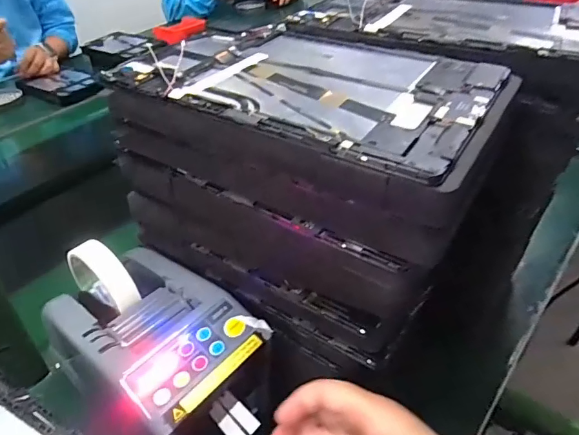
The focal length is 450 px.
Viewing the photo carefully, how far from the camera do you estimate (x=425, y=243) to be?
0.778 feet

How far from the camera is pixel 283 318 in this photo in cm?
35.1

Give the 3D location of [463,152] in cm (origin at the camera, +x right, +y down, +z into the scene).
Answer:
(8.6, -3.2, 23.7)

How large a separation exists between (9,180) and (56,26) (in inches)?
23.69

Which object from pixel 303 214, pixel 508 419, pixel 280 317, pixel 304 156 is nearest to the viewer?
pixel 304 156

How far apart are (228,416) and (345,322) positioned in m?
0.109

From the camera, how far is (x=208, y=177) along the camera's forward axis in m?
0.298

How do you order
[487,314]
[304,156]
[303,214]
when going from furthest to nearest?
[487,314]
[303,214]
[304,156]

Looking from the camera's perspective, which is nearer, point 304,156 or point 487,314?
point 304,156

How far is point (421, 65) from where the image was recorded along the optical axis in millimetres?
320

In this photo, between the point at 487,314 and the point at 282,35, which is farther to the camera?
the point at 487,314

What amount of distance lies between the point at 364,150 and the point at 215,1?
1.852m

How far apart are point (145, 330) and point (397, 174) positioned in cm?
22.3

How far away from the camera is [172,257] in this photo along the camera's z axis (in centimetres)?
39.1

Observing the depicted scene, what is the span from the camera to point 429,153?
229 mm

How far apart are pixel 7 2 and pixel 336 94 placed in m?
1.516

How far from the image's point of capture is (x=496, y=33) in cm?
36.9

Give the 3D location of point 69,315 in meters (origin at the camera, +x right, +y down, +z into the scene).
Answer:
(-0.174, 0.078, 0.334)

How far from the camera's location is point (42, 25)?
4.705 ft

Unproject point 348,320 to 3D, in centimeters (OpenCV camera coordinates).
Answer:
(3.8, 7.0, 30.8)

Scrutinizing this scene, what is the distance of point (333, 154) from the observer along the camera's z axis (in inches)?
9.26

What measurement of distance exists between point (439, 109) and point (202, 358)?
8.66 inches

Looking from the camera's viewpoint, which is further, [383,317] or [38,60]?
[38,60]
